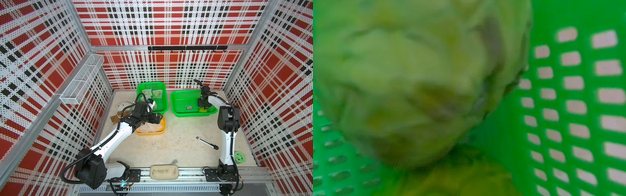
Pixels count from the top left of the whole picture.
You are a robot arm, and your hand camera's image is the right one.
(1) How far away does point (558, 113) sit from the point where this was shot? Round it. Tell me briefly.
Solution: The z-distance from the camera to point (558, 113) is 4 inches.
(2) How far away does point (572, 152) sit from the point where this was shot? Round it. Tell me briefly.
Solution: The z-distance from the camera to point (572, 152) is 4 inches.
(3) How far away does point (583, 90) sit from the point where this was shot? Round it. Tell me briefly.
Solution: The z-distance from the camera to point (583, 90) is 4 inches.
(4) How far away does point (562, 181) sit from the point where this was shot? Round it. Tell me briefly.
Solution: The z-distance from the camera to point (562, 181) is 4 inches.
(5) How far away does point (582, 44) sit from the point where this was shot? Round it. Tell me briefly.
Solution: The z-distance from the camera to point (582, 44) is 3 inches.
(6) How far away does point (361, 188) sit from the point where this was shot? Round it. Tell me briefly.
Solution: The z-distance from the camera to point (361, 188) is 4 inches.
